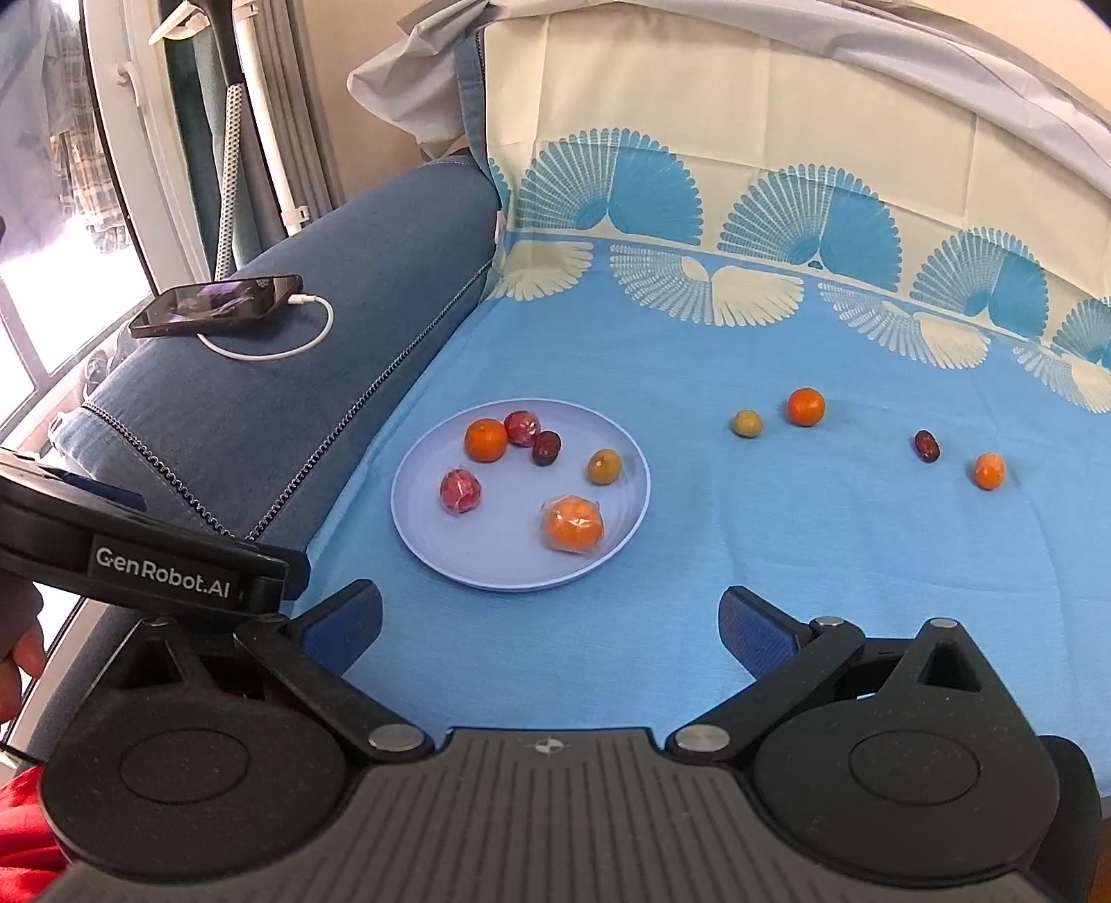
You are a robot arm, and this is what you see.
If someone looks at this photo as it is, which side, left or right, should they search for the yellow-green fruit seen at (746,424)?
a. right b. left
-> a.
Were the orange seen at (487,437) and the yellow-green fruit seen at (746,424) swapped, would the camera then see the orange seen at (487,437) to the right or left of the yellow-green fruit seen at (746,424)?
a. right b. left
-> a.
